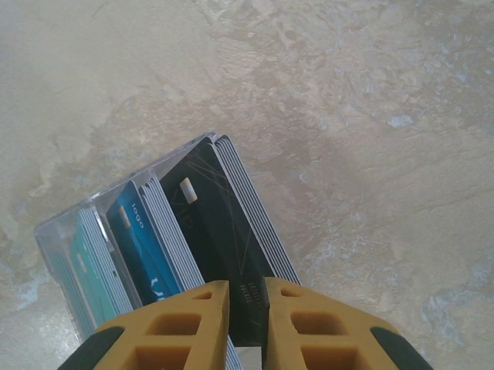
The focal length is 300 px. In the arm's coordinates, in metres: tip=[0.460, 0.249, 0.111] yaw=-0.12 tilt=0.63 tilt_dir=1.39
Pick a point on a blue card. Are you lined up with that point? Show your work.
Blue card: at (150, 270)
Spot straight below the gripper: (245, 282)
Error right in the image ~ -0.041 m
Error up in the image ~ 0.002 m
Image right, in the arm's axes = (cos(yaw), sin(yaw)) = (cos(-0.12), sin(-0.12)) = (0.993, -0.120)
Image up, in the arm's axes = (-sin(yaw), cos(yaw)) = (0.120, 0.993)
Move = error right * image right + error up * image up = -0.041 * (0.993, -0.120) + 0.002 * (0.120, 0.993) = (-0.040, 0.007) m
Goal = tip + move = (0.460, 0.249) + (-0.040, 0.007) = (0.420, 0.256) m
Length of the move = sqrt((-0.040)**2 + 0.007**2) = 0.041 m
Lined up (within 0.02 m)? 0.041 >= 0.02, so no
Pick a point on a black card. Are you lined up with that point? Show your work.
Black card: at (221, 240)
Spot straight below the gripper: (245, 282)
Error right in the image ~ -0.009 m
Error up in the image ~ 0.016 m
Image right, in the arm's axes = (cos(yaw), sin(yaw)) = (cos(-0.12), sin(-0.12)) = (0.993, -0.120)
Image up, in the arm's axes = (-sin(yaw), cos(yaw)) = (0.120, 0.993)
Move = error right * image right + error up * image up = -0.009 * (0.993, -0.120) + 0.016 * (0.120, 0.993) = (-0.007, 0.017) m
Goal = tip + move = (0.460, 0.249) + (-0.007, 0.017) = (0.453, 0.266) m
Length of the move = sqrt((-0.007)**2 + 0.017**2) = 0.018 m
Lined up (within 0.02 m)? 0.018 < 0.02, so yes
